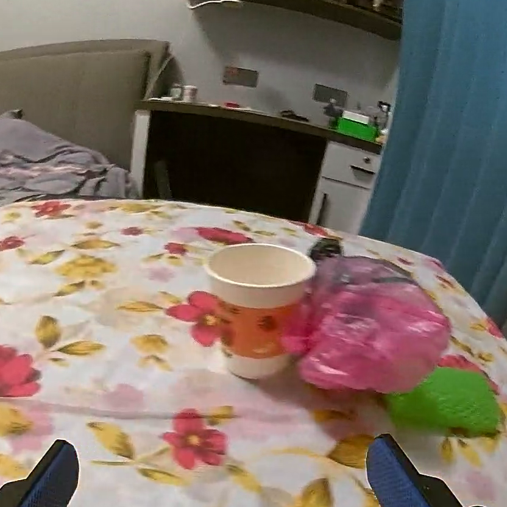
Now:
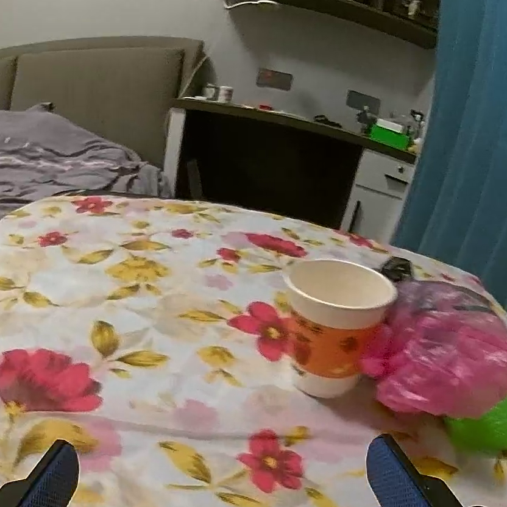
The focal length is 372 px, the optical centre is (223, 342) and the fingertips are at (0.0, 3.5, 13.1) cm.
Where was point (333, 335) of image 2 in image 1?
[251, 315]
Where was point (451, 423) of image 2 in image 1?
[390, 400]
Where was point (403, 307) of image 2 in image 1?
[321, 284]
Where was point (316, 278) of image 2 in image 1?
[233, 261]
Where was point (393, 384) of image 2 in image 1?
[311, 360]
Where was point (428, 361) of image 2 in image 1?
[345, 335]
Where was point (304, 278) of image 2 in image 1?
[221, 262]
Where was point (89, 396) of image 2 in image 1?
[29, 383]
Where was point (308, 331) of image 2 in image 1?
[227, 313]
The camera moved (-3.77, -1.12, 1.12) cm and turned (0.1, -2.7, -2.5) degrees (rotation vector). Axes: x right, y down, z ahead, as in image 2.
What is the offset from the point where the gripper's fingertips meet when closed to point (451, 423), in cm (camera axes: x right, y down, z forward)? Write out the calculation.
In image 1: (390, 400)
Lens distortion: too large to triangulate
Depth: about 23.9 cm
Right of the camera: about 17.3 cm
Down from the camera: about 6.1 cm
Offset = (right, down, depth) - fingertips = (17.3, 6.1, 23.9) - (0.0, 3.5, 13.1) = (17.3, 2.6, 10.8) cm
Between the fingers? no
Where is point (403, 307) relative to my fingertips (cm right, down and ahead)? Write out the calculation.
In image 1: (321, 284)
Lens distortion: too large to triangulate
Depth: about 21.0 cm
Right of the camera: about 11.1 cm
Down from the camera: about -2.2 cm
Offset = (right, down, depth) - fingertips = (11.1, -2.2, 21.0) - (0.0, 3.5, 13.1) = (11.1, -5.7, 7.9) cm
Between the fingers? no
